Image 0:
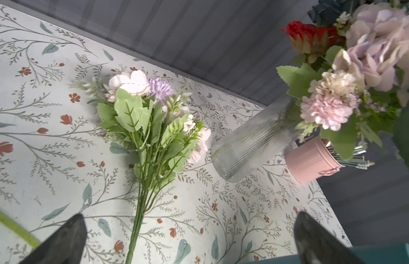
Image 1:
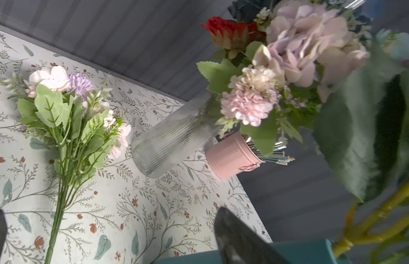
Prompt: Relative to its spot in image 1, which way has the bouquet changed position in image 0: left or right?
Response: right

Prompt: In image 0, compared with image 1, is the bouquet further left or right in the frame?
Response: right

